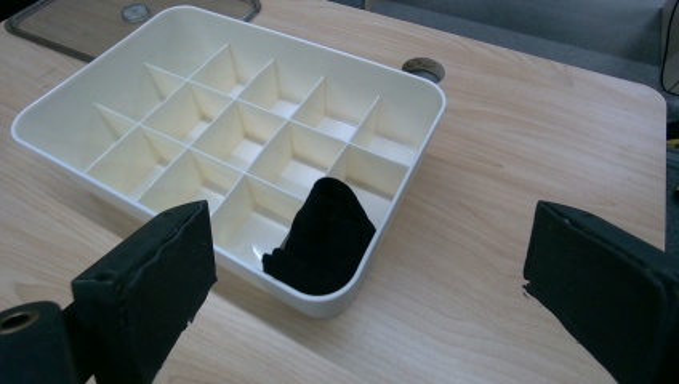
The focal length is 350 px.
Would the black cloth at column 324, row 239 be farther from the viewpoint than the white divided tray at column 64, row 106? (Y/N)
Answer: N
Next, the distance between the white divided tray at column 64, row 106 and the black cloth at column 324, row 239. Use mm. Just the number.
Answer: 258
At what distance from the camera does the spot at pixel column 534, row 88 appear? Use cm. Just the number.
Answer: 38.5
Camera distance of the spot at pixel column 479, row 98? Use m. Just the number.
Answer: 0.378
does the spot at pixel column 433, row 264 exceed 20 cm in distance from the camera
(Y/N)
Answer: Y
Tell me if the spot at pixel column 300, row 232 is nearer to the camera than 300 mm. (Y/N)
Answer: Y
